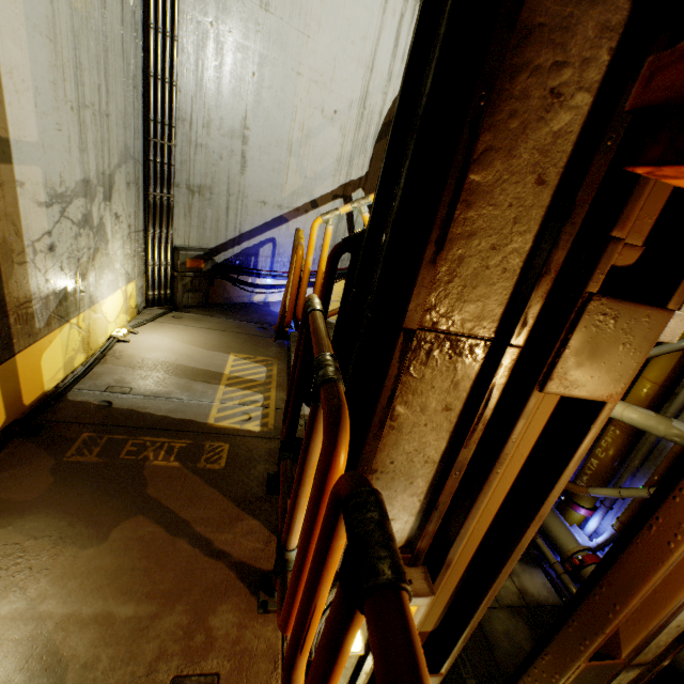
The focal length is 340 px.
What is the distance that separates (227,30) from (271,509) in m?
5.02

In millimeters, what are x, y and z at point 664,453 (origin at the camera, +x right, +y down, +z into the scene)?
(8391, 2908, 8906)

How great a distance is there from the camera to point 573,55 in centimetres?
109

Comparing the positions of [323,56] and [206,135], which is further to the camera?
[323,56]

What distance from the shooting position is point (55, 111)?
2.36 m

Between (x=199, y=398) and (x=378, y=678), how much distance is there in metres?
2.92

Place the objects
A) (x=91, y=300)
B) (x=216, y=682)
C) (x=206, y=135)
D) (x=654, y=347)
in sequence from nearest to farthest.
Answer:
1. (x=216, y=682)
2. (x=91, y=300)
3. (x=206, y=135)
4. (x=654, y=347)

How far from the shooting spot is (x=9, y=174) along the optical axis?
2.05 m

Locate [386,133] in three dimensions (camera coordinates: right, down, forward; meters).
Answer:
(0.79, -3.73, 6.10)

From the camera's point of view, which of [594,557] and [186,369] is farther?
[594,557]

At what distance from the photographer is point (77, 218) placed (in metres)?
2.79

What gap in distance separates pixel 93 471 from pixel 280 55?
5091 mm

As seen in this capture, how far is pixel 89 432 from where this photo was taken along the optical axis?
2.45 metres

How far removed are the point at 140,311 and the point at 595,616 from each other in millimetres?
5648

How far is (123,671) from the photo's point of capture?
1383mm

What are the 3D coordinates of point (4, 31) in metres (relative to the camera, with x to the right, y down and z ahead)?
(-1.85, -1.71, 1.88)

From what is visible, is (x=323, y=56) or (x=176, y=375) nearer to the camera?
(x=176, y=375)

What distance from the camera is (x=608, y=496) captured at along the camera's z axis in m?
9.17

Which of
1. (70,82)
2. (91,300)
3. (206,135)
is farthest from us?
(206,135)

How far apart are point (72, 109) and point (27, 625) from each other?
3.19 meters

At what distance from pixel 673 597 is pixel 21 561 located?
438 centimetres

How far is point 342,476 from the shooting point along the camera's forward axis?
0.86 m

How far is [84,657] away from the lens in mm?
1396
